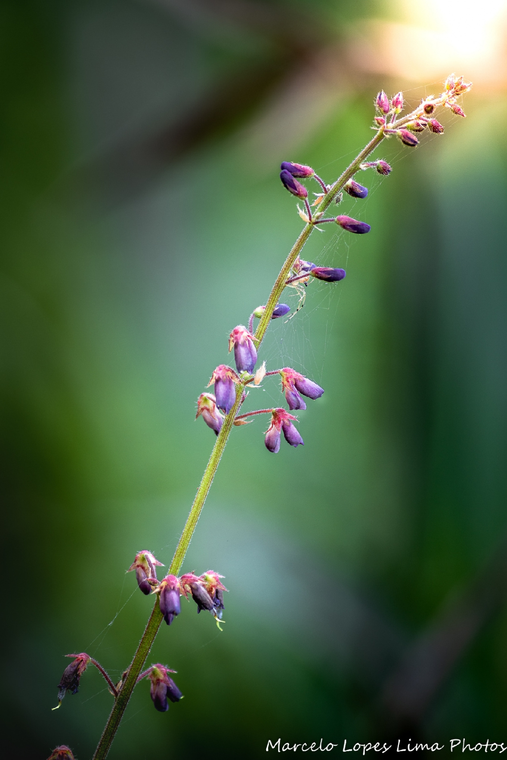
Quick one: depth of the small spider at x=299, y=283 (mm)? Roughly is fine.
I'd say 102 millimeters.
How far away from the viewer does the drooping flower at x=169, y=598 sit (mm)? Roughly is fine.
I'd estimate 87 millimeters.
Distance, the purple flower bud at x=224, y=387 to the small spider at x=299, y=283 (mm)? Roughly is fine.
Approximately 23 millimeters.
Compute the depth of the small purple flower at x=73, y=675 in camera coordinates. Give it in mm. Roughly is fine.
That's 101 millimeters.
